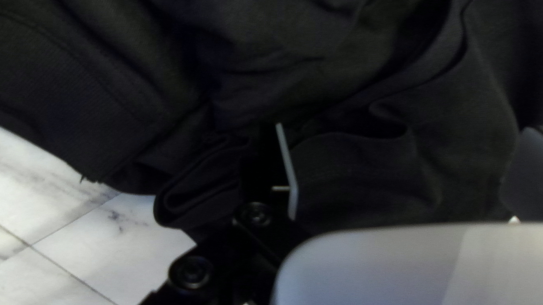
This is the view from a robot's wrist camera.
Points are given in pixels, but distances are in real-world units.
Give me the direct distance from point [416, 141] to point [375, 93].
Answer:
3.2 centimetres
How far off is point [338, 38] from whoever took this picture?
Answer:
14.3 centimetres
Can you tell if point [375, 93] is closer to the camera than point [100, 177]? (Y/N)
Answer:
N
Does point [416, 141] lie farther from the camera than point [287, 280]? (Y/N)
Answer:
Y
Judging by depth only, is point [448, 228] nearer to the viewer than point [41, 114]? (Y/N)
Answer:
Y
